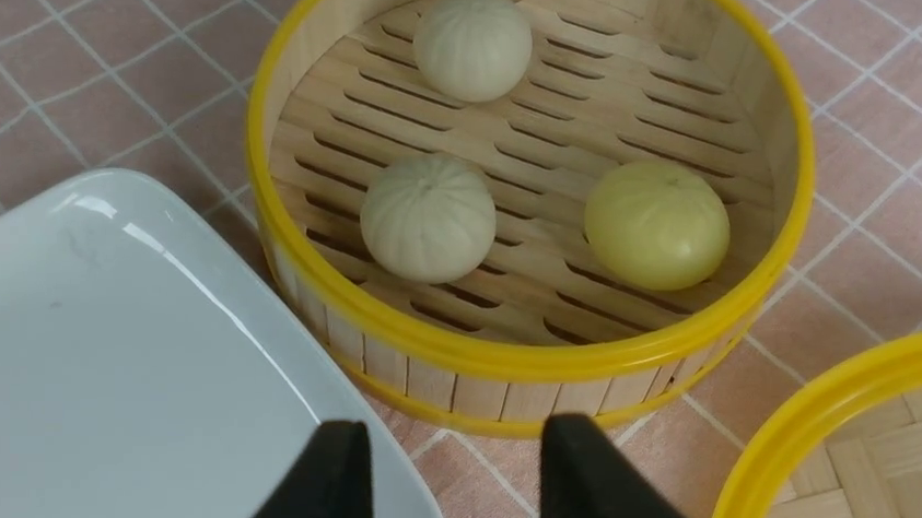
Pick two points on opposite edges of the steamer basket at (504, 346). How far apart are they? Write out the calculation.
Real size ≈ 21.8 cm
Opposite edges: (258, 217), (808, 129)
Size in pixels = √((808 − 258)² + (217 − 129)²) = 557 px
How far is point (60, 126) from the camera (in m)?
0.473
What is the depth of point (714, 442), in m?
0.392
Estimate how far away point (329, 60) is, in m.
0.456
